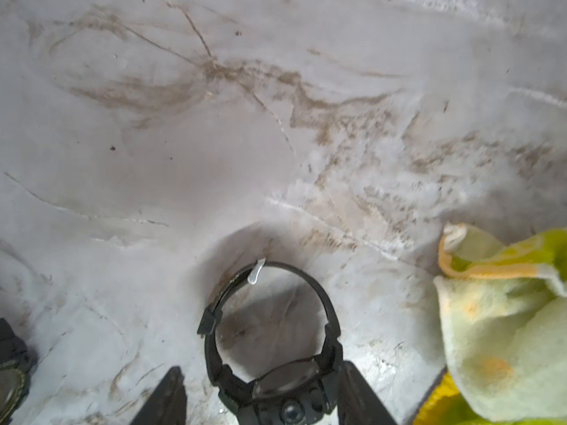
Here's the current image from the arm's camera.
Check the distance from my fingertips to the black watch at [285, 401]. I need it in centimeters. Tell me briefly.
Answer:
Roughly 5.0 cm.
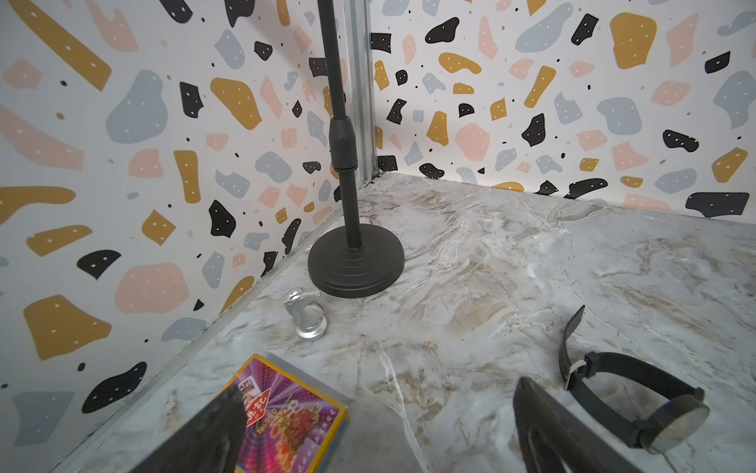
Check the distance from my fingertips to the black watch at [660, 432]. I need it in centimeters. Tell me briefly.
Answer:
Roughly 18.3 cm.
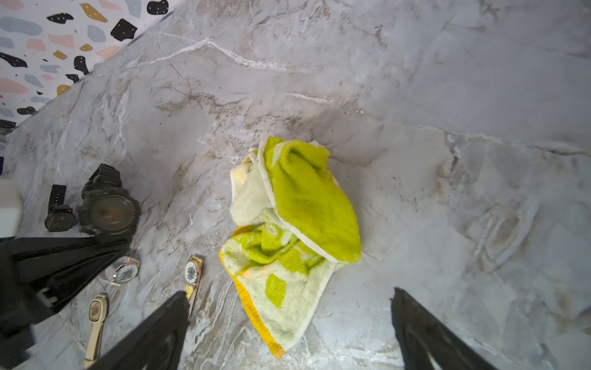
Check the distance from my fingertips to the cloth at [294, 239]. I need it in centimeters. Tell me briefly.
Answer:
Roughly 12.9 cm.
